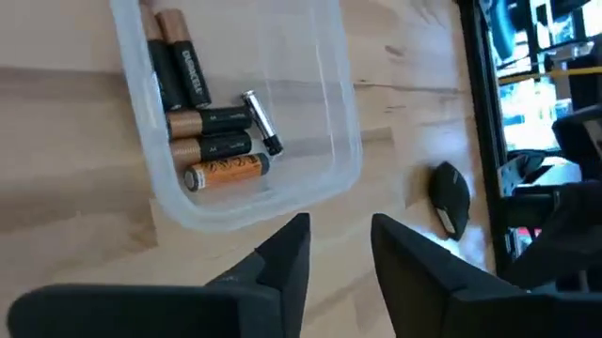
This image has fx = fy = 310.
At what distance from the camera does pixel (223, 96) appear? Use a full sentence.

Along the camera's viewing axis, pixel (223, 96) is 17.5 centimetres out.

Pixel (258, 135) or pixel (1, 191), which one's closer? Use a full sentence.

Between pixel (258, 135) and pixel (1, 191), the nearer to the camera turns out to be pixel (1, 191).

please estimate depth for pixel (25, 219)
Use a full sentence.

Pixel (25, 219) lies at roughly 11.2 centimetres from the camera.

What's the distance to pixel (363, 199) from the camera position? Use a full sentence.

The z-distance from the camera to pixel (363, 199) is 26.6 centimetres.

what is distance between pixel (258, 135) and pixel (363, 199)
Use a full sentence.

In the real scene, pixel (258, 135) and pixel (363, 199) are separated by 12.0 centimetres, point to point.

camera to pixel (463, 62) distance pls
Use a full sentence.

The range from the camera to pixel (463, 62) is 48.4 centimetres.

